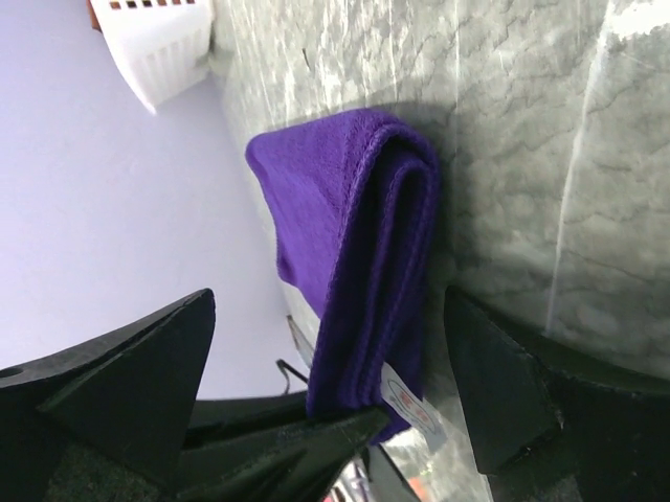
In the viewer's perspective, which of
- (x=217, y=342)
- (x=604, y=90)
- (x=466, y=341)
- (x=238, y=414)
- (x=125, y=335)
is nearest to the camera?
(x=604, y=90)

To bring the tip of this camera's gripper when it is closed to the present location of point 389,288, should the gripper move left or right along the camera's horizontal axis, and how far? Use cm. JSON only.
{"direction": "right", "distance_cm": 2.1}

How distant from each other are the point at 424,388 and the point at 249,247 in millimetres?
598

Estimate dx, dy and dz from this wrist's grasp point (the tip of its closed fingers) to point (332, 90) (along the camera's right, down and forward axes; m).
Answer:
(0.000, -0.093, 0.044)

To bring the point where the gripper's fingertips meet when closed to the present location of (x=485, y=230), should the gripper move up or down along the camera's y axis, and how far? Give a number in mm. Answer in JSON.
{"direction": "up", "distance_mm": 24}

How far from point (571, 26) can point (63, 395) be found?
11.1 cm

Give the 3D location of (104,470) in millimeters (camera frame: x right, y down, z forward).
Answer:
(-48, 45, 82)

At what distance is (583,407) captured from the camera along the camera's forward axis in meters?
0.064

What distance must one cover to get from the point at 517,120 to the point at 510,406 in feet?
0.213

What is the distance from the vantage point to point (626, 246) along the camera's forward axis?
0.079 meters

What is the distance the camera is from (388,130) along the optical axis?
0.116m

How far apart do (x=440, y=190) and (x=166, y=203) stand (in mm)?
672

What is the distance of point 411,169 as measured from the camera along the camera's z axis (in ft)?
0.386

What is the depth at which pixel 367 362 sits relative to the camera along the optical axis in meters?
0.149

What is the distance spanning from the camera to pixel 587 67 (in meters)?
0.074

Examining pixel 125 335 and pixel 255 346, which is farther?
pixel 255 346

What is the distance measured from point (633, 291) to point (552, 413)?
30mm

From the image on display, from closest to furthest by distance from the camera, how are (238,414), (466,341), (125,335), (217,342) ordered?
(125,335) < (466,341) < (238,414) < (217,342)

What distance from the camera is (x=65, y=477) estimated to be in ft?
0.238

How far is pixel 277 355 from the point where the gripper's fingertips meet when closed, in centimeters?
69.4

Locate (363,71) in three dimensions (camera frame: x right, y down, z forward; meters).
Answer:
(0.008, -0.068, 0.157)

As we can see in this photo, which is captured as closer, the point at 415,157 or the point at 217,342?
the point at 415,157

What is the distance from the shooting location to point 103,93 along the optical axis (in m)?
0.664

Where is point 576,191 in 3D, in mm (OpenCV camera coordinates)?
(49, -12, 85)

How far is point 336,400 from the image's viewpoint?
0.526 feet

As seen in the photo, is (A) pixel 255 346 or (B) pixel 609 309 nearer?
(B) pixel 609 309

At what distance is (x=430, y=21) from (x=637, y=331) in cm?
9.0
